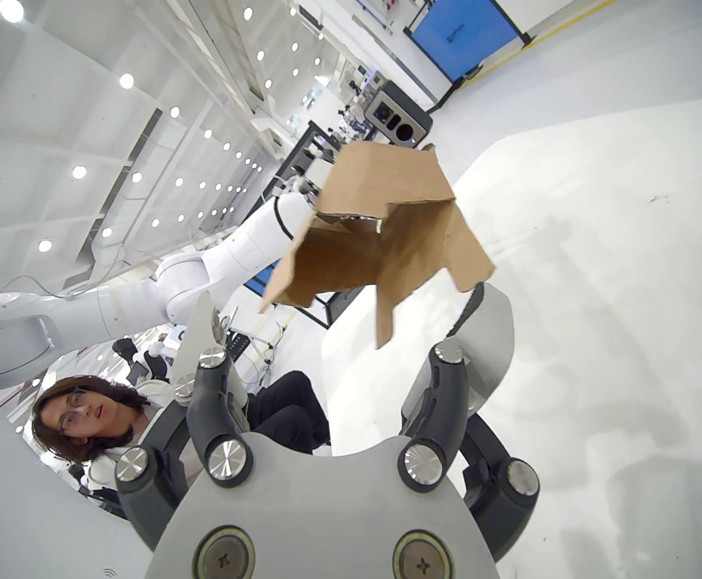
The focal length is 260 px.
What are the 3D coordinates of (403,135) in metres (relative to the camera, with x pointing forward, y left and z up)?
(0.271, -0.070, 0.153)

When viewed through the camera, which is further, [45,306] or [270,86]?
[270,86]

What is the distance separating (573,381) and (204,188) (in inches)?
241.79

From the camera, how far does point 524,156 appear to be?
0.41 meters

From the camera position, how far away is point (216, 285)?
1.372ft

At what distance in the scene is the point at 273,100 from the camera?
499.6 cm

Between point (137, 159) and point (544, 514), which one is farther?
point (137, 159)

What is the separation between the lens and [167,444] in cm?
7.4

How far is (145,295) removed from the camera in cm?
42.0

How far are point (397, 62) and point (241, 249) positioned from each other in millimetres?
4211

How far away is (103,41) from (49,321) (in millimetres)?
3963

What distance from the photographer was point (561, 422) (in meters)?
0.18

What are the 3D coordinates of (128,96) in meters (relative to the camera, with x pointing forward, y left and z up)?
(3.190, 2.650, 2.373)

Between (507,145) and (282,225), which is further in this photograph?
(507,145)

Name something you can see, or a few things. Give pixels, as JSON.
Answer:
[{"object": "carton", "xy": [384, 236]}]

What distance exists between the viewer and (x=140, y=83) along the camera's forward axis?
3.22 metres

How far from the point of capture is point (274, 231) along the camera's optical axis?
370mm

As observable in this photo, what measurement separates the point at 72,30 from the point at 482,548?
4.17 metres
